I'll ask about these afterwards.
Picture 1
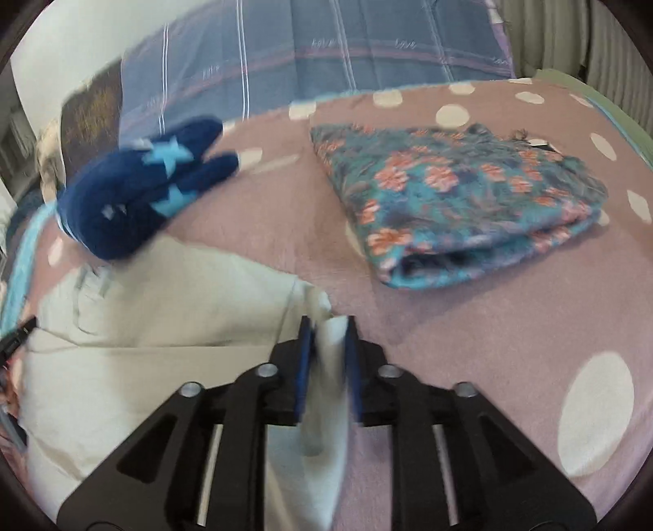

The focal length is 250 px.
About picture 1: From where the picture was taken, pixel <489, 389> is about 9.0 centimetres away.
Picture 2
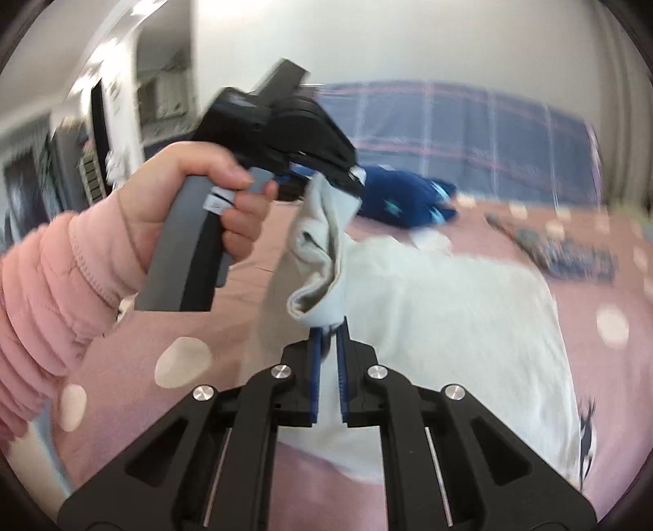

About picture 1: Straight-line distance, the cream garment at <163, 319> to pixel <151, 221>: 11.4 centimetres.
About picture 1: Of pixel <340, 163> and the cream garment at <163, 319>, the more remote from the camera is pixel <340, 163>.
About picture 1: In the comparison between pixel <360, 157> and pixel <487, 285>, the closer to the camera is pixel <487, 285>.
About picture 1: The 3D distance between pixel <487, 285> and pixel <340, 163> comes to 13.5 centimetres.
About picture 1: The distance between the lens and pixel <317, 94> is 58.3 centimetres.
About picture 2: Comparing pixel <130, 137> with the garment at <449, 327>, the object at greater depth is pixel <130, 137>.
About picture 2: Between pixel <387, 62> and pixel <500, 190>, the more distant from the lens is pixel <387, 62>.
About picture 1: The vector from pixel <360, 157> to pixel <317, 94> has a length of 56.1 centimetres.
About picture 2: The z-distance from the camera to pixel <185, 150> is 12.3 centimetres.
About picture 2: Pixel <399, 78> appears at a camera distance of 98.1 centimetres.
